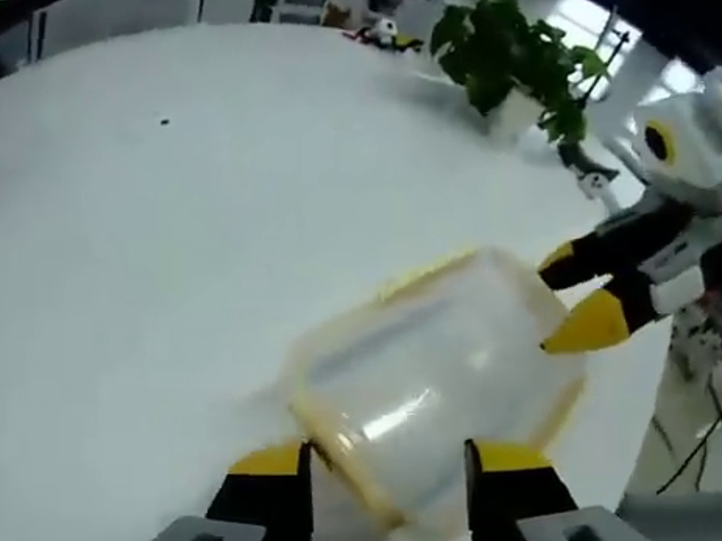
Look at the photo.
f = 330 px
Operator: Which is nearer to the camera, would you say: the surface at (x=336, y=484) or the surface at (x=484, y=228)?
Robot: Pretty sure it's the surface at (x=336, y=484).
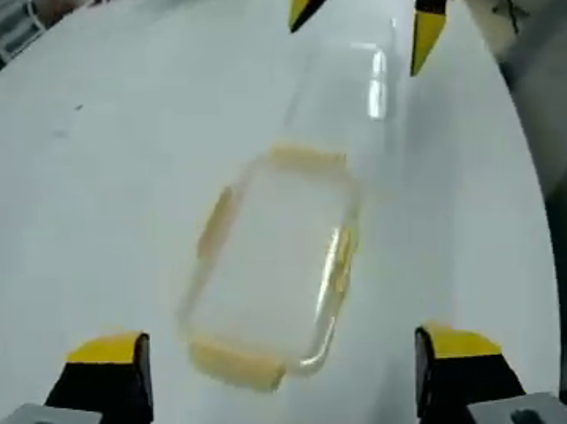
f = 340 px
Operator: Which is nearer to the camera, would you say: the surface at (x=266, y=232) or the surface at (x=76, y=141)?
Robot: Pretty sure it's the surface at (x=266, y=232).
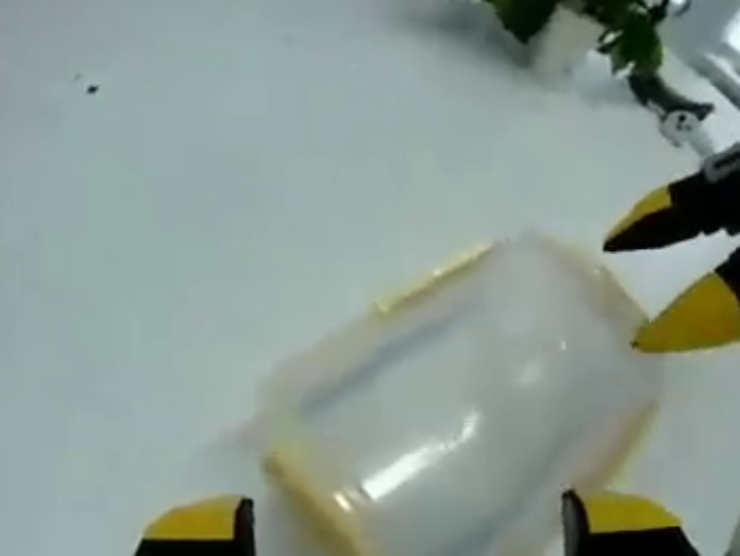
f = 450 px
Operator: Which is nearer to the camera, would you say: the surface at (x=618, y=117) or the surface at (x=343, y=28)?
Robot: Pretty sure it's the surface at (x=343, y=28).
